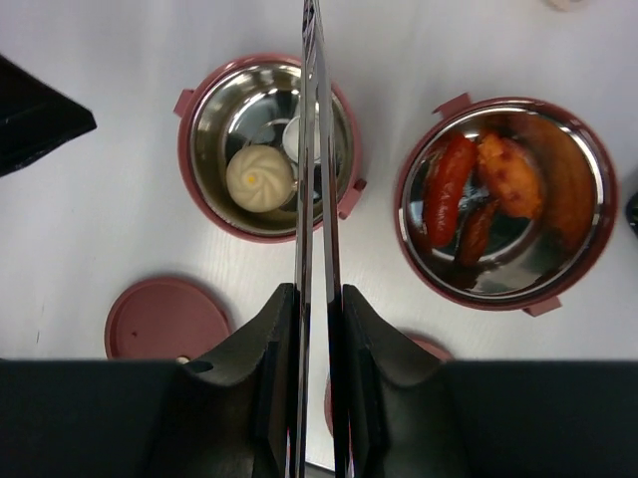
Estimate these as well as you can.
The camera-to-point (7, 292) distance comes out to 430mm.
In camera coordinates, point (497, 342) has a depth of 373mm.
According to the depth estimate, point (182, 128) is 305mm from the camera.
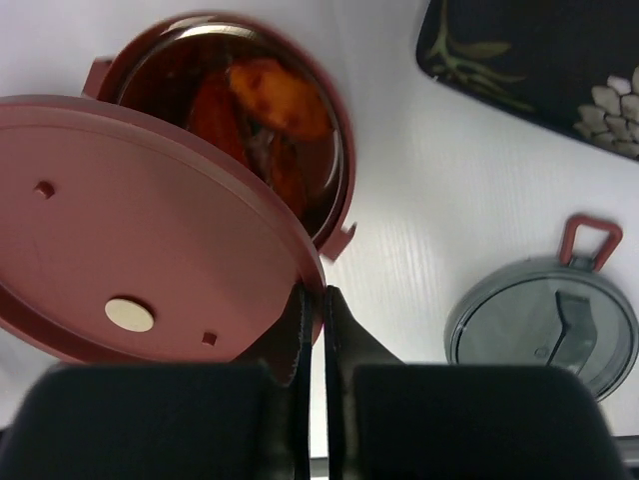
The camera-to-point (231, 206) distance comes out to 123mm.
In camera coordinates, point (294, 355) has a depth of 82mm.
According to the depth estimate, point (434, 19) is 230mm from the camera.
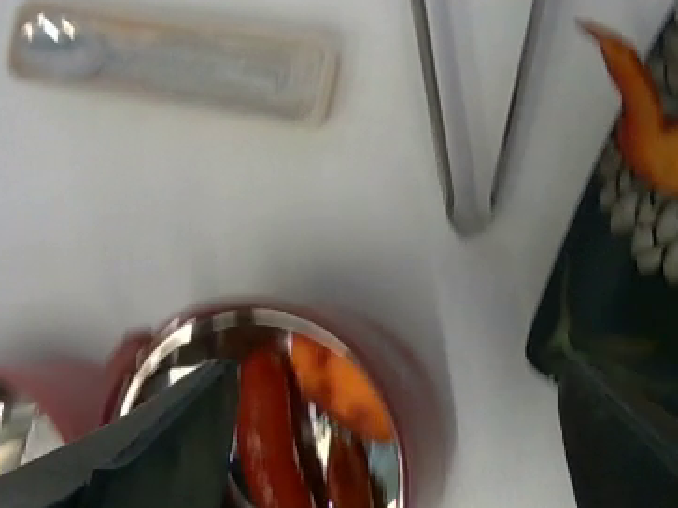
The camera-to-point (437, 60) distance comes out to 377mm.
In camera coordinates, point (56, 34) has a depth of 439mm.
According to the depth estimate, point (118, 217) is 440mm from the camera.
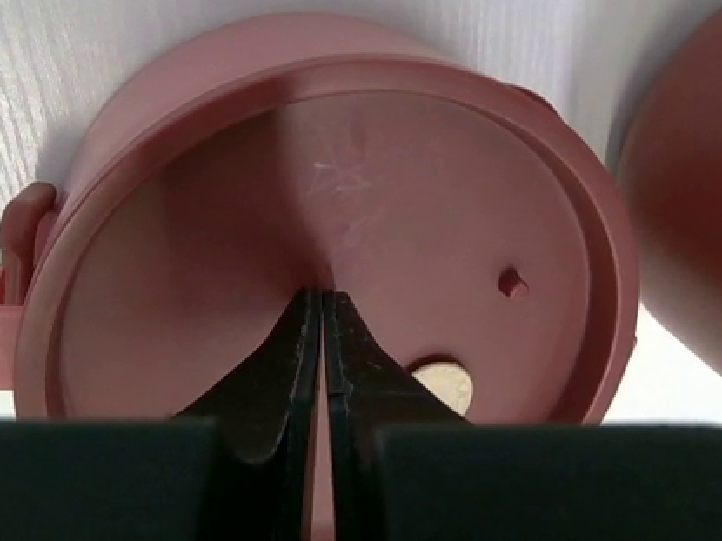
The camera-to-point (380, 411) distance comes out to 85mm.
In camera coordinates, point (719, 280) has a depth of 185mm.
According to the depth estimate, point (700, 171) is 188mm from the camera.
